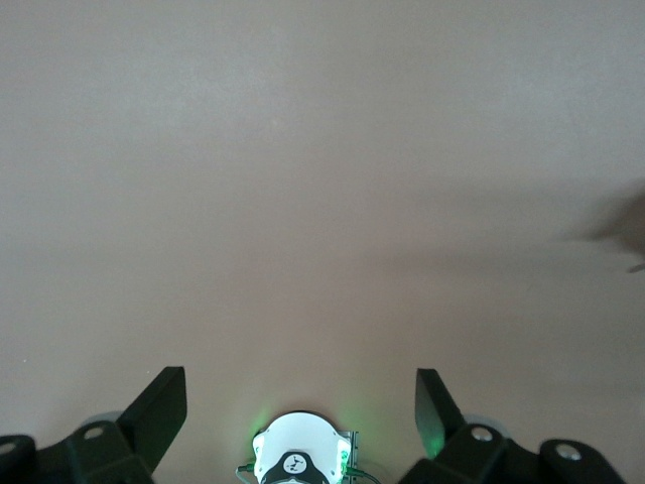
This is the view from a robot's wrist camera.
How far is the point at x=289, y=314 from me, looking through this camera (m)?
~0.663 meters
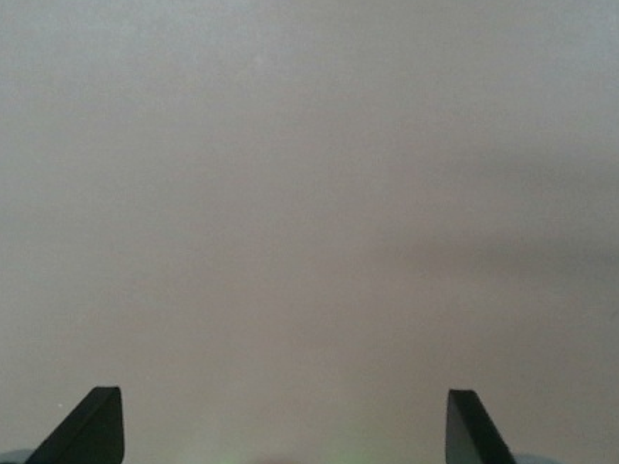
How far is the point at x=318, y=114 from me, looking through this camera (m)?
~0.578 meters
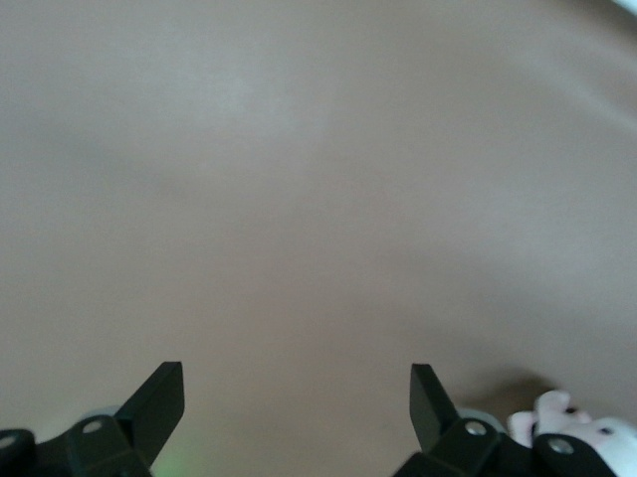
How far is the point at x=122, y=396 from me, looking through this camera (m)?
~0.632 meters
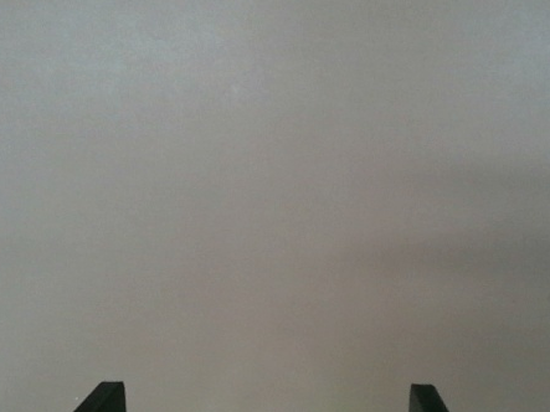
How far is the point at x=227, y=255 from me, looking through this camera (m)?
~0.632 meters
